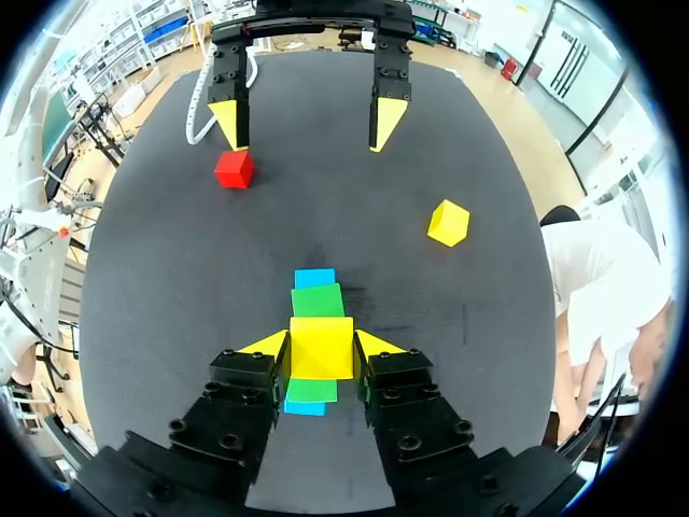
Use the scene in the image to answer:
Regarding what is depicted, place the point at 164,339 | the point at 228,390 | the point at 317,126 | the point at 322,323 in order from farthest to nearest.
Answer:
the point at 317,126, the point at 164,339, the point at 322,323, the point at 228,390

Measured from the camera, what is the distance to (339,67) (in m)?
0.326

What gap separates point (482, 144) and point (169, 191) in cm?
45.5

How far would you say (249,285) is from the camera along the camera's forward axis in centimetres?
19.4

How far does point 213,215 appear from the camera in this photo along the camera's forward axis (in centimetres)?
21.6

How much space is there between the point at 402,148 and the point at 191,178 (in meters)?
0.265

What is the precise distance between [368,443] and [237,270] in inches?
7.95

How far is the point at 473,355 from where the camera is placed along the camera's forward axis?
0.175 metres

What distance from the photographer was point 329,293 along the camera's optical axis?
13.6 centimetres

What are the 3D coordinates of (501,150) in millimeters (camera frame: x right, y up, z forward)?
(288, 169, 274)

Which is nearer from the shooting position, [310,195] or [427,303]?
[427,303]

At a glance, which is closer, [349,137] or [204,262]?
[204,262]

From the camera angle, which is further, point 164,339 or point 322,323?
point 164,339

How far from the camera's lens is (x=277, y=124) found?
26.3 centimetres

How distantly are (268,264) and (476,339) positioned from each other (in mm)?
217

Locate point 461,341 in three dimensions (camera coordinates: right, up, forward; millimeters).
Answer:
(127, -88, 180)

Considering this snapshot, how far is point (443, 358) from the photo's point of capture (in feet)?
0.576

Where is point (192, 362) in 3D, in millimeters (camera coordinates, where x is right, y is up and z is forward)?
(-129, -105, 166)

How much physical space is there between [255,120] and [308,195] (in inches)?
6.07

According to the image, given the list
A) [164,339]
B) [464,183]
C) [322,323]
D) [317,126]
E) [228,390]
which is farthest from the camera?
[317,126]

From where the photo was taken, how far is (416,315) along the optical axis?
18.9cm

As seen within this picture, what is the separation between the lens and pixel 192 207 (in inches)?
8.63

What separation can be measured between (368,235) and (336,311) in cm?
10.1
